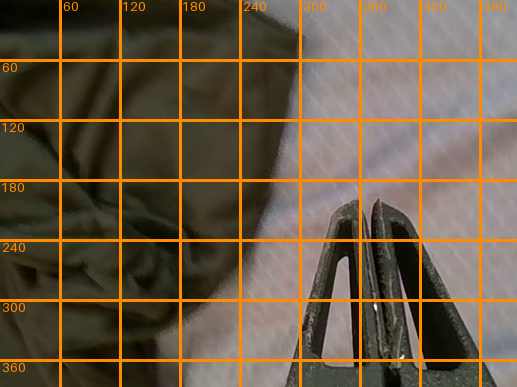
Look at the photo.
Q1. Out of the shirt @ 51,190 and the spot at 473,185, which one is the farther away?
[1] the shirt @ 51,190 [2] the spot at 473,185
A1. 1

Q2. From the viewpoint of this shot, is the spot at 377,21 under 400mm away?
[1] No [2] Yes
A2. 2

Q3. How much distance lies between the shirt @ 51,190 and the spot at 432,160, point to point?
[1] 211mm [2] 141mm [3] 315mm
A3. 1

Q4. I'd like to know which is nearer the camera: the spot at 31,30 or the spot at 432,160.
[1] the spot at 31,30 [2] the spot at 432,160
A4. 2

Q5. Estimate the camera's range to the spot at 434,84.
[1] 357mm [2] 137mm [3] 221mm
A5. 3

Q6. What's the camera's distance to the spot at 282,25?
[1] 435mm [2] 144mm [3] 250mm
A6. 3

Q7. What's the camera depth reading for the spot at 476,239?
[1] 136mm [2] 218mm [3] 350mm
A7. 2

